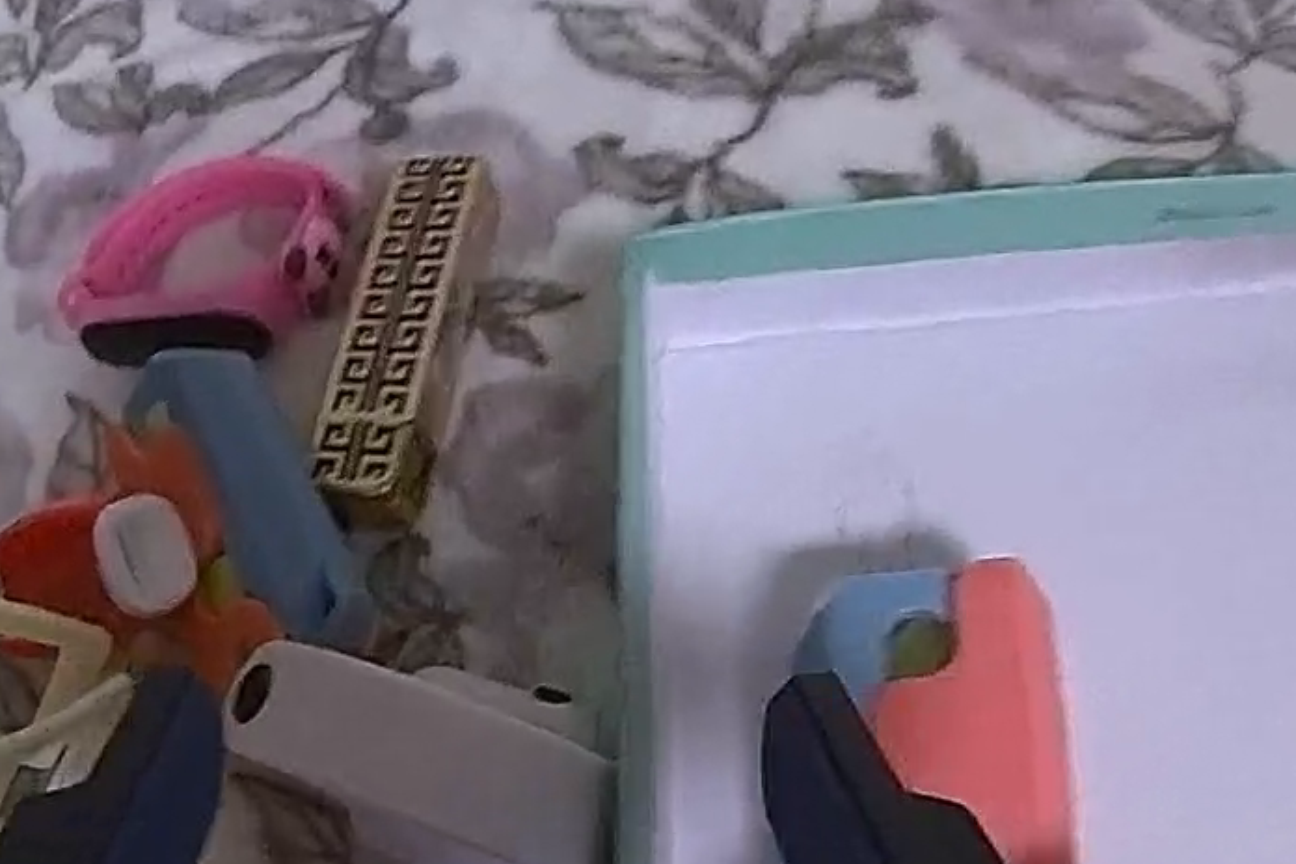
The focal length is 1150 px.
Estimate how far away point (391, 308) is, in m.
0.22
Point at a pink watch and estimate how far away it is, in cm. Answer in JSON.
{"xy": [211, 250], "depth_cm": 26.3}
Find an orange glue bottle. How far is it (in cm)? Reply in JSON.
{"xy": [127, 567], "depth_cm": 17.8}
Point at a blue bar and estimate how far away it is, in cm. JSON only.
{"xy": [276, 511], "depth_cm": 18.7}
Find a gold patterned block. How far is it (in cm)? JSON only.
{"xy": [406, 362], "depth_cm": 21.6}
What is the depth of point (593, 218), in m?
0.24
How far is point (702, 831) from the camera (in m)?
0.17
